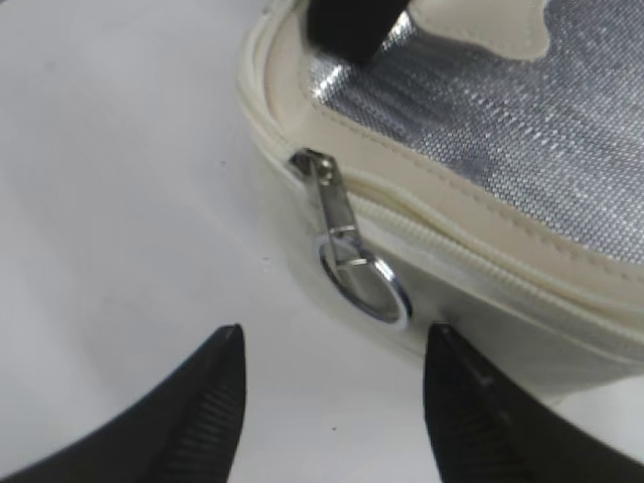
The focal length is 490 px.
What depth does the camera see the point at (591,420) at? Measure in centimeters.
21
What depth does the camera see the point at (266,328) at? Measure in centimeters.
24
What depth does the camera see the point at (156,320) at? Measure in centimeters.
25
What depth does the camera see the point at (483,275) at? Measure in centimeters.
10
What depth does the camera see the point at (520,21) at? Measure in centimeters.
13
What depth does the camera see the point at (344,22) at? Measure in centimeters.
13
